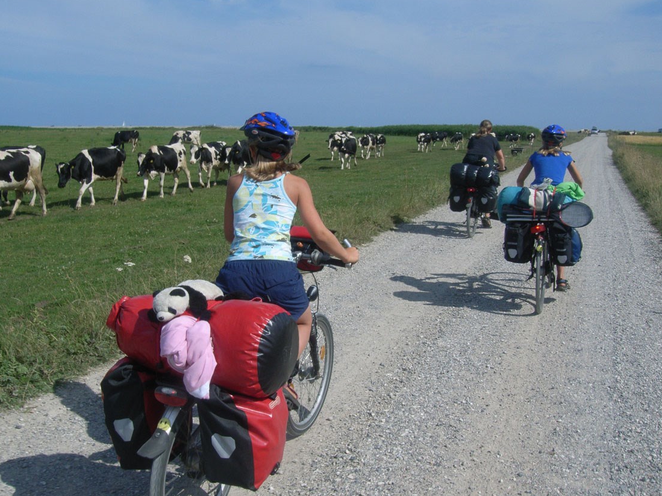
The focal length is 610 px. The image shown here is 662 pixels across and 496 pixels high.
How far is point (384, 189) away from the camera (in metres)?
19.0

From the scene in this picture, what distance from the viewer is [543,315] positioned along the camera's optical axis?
649cm

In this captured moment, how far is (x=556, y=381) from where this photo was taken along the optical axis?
188 inches

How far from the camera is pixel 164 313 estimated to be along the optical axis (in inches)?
98.1

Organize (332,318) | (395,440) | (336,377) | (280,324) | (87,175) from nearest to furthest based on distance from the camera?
(280,324)
(395,440)
(336,377)
(332,318)
(87,175)

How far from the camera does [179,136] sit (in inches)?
1320

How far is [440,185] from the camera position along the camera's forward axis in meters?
17.8

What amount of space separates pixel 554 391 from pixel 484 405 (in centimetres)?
63

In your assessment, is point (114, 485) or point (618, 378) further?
point (618, 378)

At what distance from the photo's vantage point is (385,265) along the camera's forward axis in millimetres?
8645

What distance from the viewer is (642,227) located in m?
12.1

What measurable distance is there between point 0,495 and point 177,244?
8689 millimetres

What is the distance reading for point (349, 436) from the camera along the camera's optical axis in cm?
388

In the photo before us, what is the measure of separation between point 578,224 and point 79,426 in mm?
5176

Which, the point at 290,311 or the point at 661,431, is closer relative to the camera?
the point at 290,311

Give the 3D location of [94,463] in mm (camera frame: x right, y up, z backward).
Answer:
(-1346, -1231, -3429)

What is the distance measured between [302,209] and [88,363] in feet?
8.45

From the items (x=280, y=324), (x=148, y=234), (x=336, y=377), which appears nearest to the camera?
(x=280, y=324)

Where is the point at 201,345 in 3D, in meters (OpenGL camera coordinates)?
(-0.52, -0.39, -2.44)

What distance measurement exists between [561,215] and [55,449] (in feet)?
17.3

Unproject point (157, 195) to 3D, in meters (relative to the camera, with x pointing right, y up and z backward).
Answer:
(-6.03, 1.81, -20.98)

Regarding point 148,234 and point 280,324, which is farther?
point 148,234

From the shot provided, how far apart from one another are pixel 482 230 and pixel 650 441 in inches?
317
